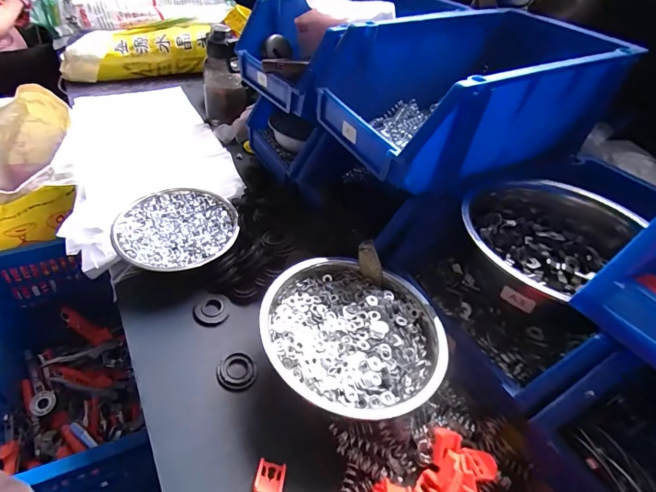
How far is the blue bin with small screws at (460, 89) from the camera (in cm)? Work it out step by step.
Edge pixels: (316, 92), (645, 51)
Actual span ≈ 44.7 cm
Span in pixels = √((645 - 316)² + (92 - 51)²) = 332 px
Focal length ≈ 380 px
Depth = focal length · actual span / span in pixels = 380 · 44.7 / 332 = 51.2 cm
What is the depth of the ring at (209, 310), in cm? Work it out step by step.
Edge pixels: (192, 311), (229, 311)
Actual span ≈ 4.7 cm
Span in pixels = 229 - 192 = 37 px
Depth = focal length · actual span / span in pixels = 380 · 4.7 / 37 = 48.3 cm
